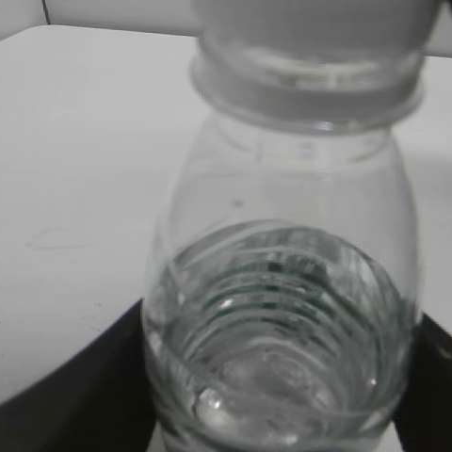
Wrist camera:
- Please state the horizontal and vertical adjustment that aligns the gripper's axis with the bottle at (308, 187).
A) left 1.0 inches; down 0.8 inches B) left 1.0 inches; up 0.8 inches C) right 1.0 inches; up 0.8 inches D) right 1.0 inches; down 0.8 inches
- D
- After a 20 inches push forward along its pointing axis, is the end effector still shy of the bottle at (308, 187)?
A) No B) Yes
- A
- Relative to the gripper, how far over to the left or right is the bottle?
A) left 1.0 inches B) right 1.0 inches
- B
